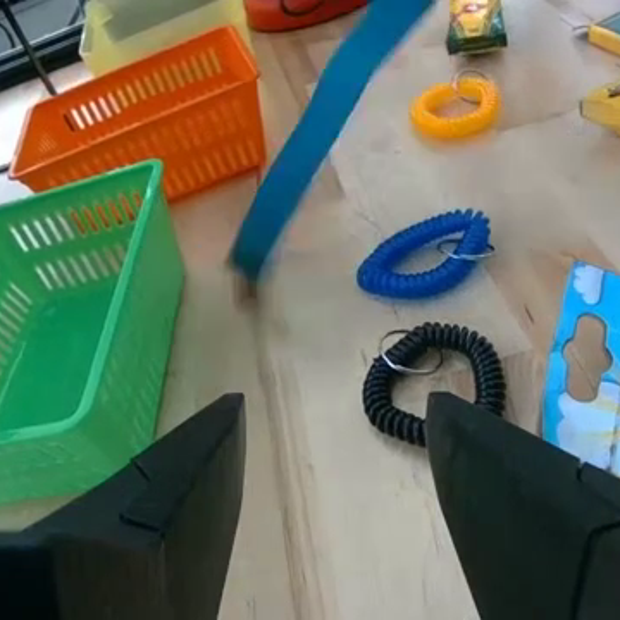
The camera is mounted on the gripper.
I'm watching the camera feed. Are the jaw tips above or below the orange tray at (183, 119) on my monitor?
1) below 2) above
1
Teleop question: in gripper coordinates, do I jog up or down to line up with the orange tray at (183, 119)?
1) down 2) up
2
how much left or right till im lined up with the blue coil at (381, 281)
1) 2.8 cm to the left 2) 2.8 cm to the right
2
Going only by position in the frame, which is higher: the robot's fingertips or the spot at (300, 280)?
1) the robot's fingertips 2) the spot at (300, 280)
2
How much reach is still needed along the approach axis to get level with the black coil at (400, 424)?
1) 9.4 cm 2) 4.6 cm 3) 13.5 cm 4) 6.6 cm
4
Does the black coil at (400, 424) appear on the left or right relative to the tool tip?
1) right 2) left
1
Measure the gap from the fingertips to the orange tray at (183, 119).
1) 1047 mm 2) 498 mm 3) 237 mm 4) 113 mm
3
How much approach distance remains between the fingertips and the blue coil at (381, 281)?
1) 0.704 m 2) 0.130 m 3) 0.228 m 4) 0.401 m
2
